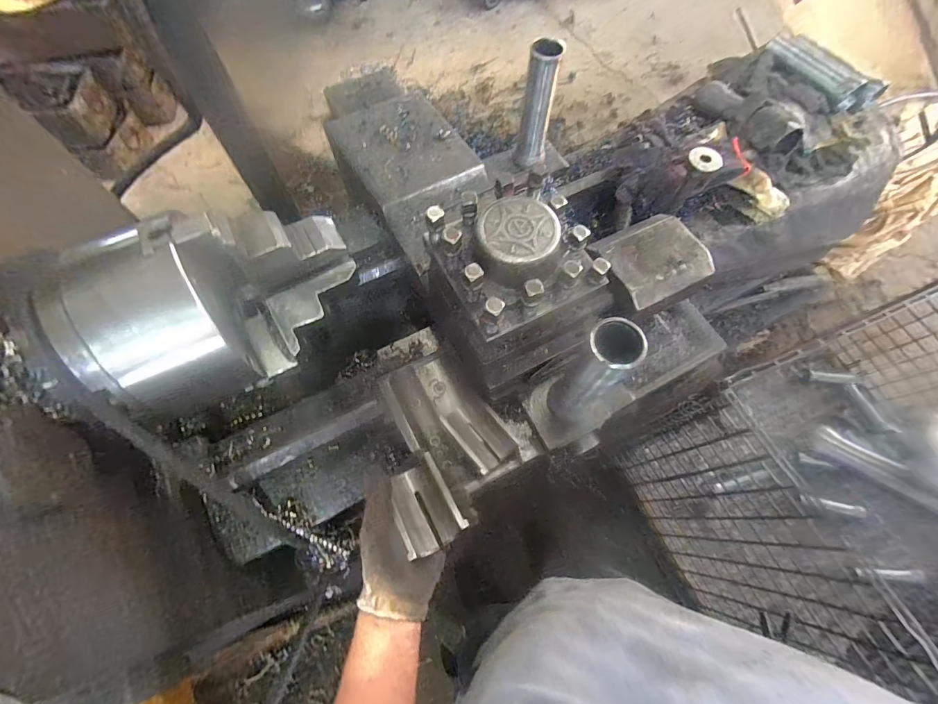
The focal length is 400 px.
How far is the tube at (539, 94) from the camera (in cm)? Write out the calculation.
Opposite edges: (550, 37), (524, 168)
Physical span: about 21.8 cm
Span in pixels = sqrt((550 - 524)^2 + (168 - 37)^2) = 134 px
Distance from the camera = focal length * physical span / span in pixels = 400 * 21.8 / 134 = 65.1 cm
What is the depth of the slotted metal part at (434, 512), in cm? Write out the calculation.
Opposite edges: (408, 466), (444, 549)
Physical span: about 9.5 cm
Span in pixels = sqrt((444 - 408)^2 + (549 - 466)^2) = 90 px
Distance from the camera = focal length * physical span / span in pixels = 400 * 9.5 / 90 = 42.2 cm
